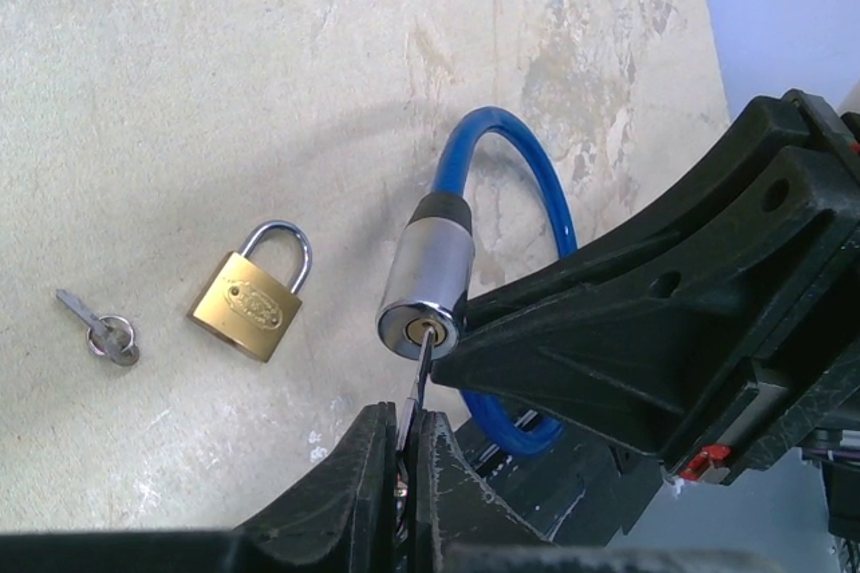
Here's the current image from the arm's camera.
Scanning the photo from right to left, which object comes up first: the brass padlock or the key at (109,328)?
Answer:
The brass padlock.
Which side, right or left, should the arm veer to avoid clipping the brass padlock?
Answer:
Right.
